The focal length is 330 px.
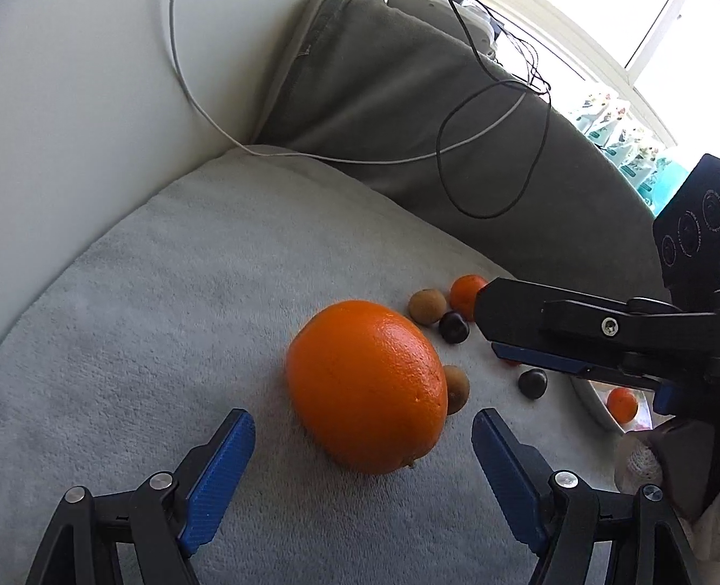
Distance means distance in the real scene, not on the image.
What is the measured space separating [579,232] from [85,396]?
470 mm

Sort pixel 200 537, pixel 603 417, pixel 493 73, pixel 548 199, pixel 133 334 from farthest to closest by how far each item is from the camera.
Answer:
pixel 548 199 > pixel 493 73 > pixel 603 417 > pixel 133 334 > pixel 200 537

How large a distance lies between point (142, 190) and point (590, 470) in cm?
40.0

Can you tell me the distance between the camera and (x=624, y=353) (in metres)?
0.065

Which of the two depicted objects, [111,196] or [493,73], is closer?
[111,196]

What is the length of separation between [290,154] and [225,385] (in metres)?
0.261

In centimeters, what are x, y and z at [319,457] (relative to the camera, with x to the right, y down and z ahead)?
(-1.7, 6.9, 12.6)

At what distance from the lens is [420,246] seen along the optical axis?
0.300 m

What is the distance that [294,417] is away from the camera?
135 mm

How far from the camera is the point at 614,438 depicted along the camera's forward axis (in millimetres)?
244

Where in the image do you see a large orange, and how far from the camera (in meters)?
(365, 386), 0.107 meters

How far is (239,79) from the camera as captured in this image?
0.232 metres

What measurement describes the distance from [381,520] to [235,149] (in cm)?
32.0

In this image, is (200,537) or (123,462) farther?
(123,462)

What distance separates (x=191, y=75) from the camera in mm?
168

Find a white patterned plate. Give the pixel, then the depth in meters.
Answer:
(595, 408), 0.230 meters

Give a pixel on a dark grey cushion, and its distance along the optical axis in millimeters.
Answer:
(398, 100), 295 millimeters

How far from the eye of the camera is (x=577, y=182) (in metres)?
0.307

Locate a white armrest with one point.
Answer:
(47, 127)

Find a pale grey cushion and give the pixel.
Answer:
(155, 316)

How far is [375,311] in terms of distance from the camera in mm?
131

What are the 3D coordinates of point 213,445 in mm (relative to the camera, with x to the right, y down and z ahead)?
(-44, 44, 84)
